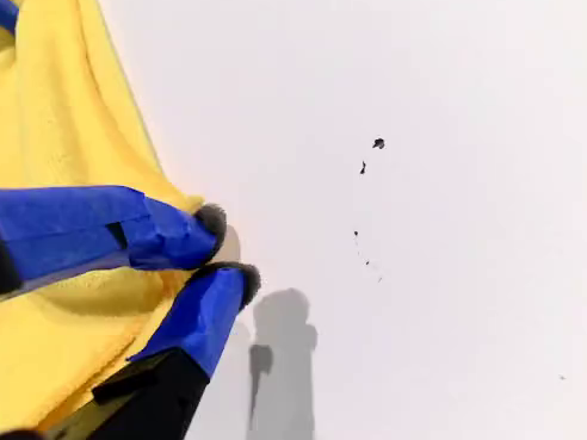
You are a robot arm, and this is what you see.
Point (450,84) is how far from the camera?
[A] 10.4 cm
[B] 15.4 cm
B
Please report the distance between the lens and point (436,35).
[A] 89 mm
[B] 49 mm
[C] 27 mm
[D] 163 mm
D
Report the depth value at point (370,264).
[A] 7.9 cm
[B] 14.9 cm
B
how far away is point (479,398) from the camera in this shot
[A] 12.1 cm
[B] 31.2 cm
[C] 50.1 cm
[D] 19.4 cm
A
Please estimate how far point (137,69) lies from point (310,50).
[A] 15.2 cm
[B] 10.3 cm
B
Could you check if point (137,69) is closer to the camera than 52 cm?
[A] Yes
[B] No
A
